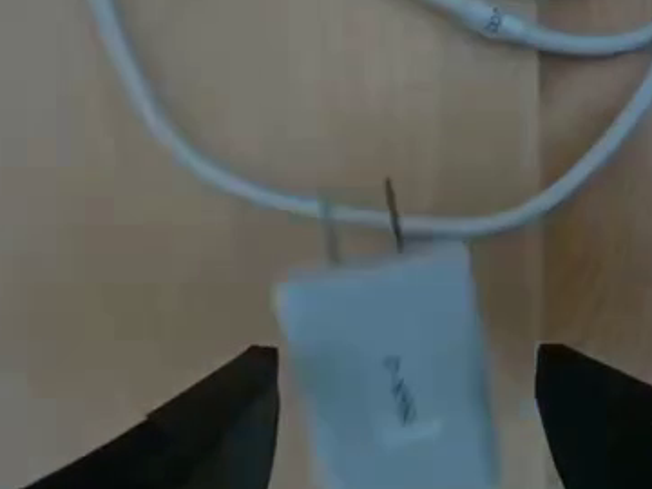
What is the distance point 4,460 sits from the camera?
0.14m

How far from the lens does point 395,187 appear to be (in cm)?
12.6

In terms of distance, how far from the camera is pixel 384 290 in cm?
10.3

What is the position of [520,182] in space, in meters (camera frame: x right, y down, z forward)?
(0.041, -0.013, 0.124)

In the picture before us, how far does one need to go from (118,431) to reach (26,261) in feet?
0.15

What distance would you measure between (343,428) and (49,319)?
7.5cm

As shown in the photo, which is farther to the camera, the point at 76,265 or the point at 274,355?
the point at 76,265

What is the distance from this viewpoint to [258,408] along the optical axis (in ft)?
0.29

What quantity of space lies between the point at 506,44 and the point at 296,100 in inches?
1.76

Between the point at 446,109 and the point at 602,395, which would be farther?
the point at 446,109

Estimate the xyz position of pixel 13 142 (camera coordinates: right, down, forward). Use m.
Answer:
(-0.068, -0.022, 0.132)

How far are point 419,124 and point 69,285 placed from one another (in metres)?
0.09

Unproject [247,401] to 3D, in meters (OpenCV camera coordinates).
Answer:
(-0.011, 0.022, 0.081)

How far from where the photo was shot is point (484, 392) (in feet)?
0.35

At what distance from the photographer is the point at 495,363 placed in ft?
0.42

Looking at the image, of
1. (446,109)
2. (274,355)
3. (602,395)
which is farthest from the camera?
(446,109)

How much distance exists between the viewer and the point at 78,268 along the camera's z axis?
0.13 metres

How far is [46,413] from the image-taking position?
140 millimetres

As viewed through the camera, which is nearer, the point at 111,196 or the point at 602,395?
the point at 602,395

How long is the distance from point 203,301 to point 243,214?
0.072 ft

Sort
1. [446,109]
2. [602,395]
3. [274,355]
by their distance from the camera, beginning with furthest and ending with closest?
[446,109], [274,355], [602,395]

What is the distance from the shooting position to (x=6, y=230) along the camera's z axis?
0.13m

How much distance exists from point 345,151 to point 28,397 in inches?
3.71
